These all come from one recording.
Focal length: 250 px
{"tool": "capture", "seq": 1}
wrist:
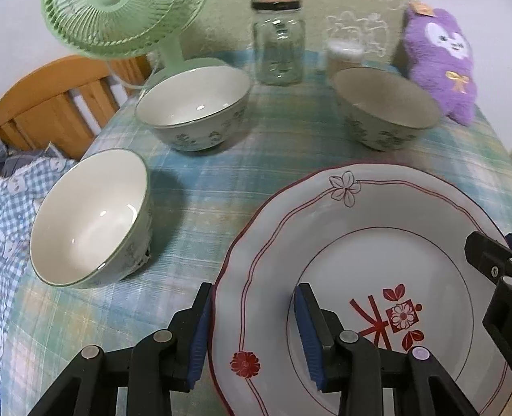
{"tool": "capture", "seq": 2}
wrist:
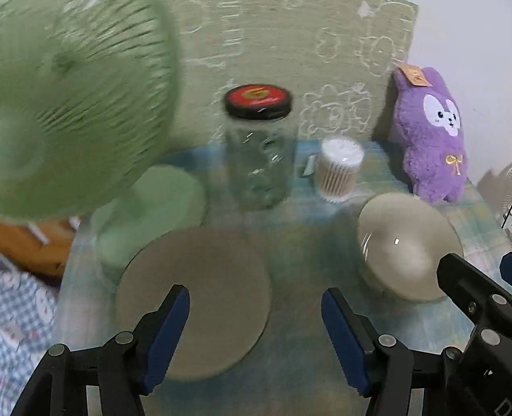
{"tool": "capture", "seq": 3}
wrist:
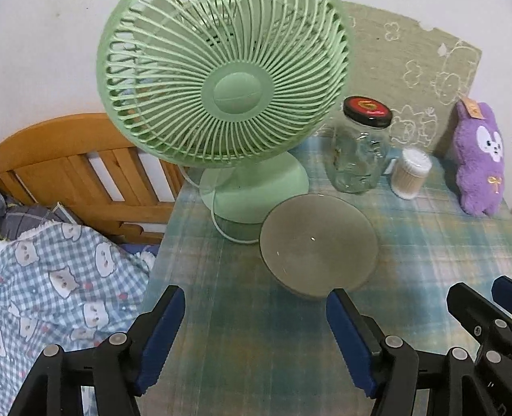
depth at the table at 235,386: 207 millimeters
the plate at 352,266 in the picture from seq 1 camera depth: 130 millimeters
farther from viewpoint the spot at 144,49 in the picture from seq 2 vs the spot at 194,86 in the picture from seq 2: the spot at 194,86 in the picture from seq 2
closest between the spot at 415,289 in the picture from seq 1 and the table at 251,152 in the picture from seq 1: the spot at 415,289 in the picture from seq 1
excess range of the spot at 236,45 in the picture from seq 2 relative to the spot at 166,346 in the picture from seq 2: 201 millimeters
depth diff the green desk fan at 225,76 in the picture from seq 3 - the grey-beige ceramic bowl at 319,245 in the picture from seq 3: -133 millimeters
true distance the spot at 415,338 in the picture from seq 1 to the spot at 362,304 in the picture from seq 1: 39 millimeters
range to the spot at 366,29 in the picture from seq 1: 339 millimeters
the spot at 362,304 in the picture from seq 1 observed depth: 118 millimeters
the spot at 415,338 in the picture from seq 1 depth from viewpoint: 102 millimeters
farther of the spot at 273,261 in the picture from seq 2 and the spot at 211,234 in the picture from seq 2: the spot at 273,261 in the picture from seq 2
